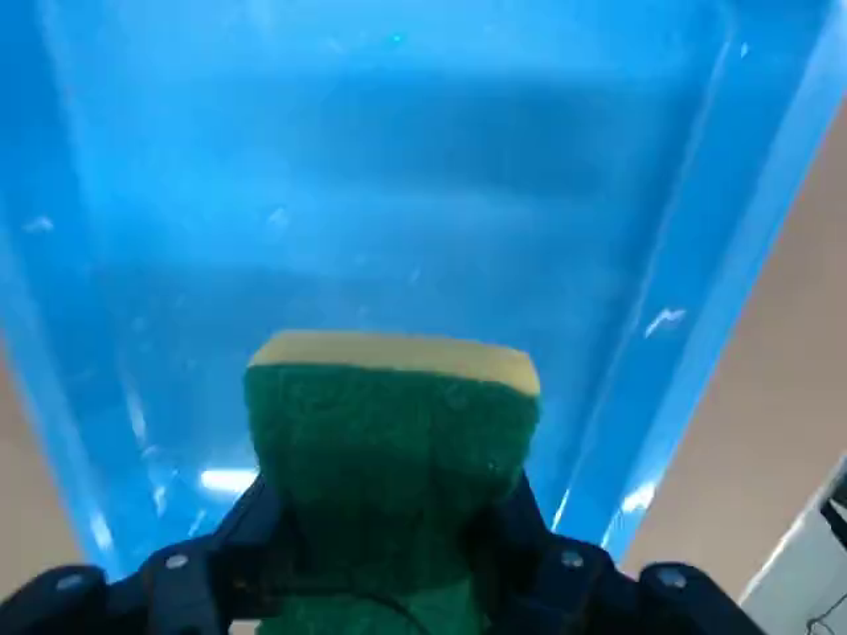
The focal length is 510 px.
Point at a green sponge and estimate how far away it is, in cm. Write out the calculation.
Location: (387, 437)
Edge pixels: (271, 483), (514, 483)
Span in pixels = 514 − 271 = 243 px
Physical span ≈ 5.4 cm
Distance from the camera = focal length × physical span / span in pixels = 510 × 5.4 / 243 = 11.3 cm
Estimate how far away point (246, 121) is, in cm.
17.3
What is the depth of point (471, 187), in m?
0.187
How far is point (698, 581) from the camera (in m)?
0.092
